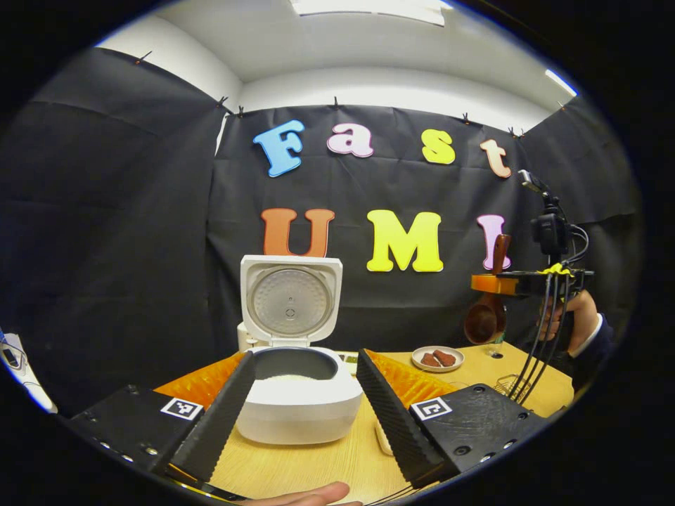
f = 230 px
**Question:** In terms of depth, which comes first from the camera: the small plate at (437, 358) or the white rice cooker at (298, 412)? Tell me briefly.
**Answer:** The white rice cooker is the nearer one.

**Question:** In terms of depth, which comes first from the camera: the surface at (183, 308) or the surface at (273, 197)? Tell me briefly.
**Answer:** The surface at (183, 308) is the nearer one.

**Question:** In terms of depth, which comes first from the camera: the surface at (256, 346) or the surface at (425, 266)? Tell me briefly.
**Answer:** The surface at (256, 346) is the nearer one.

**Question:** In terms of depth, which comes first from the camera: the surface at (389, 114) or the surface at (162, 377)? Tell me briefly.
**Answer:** The surface at (162, 377) is the nearer one.

